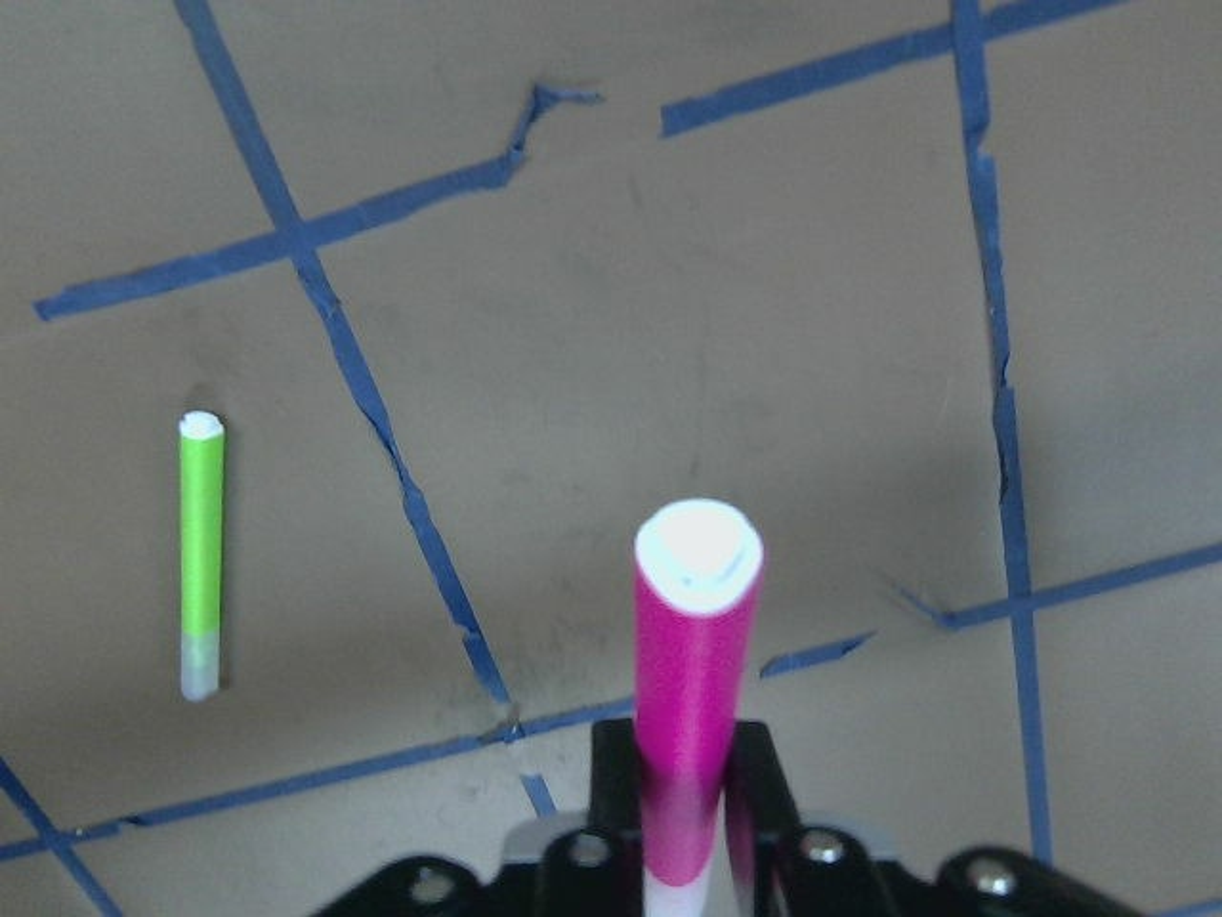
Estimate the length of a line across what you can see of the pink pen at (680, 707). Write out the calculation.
Actual size ≈ 1.5 cm
Edges: (636, 707), (736, 707)
Size in the image = 736 - 636 = 100 px
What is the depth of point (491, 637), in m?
0.39
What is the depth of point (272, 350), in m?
0.33
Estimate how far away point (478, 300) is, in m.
0.33
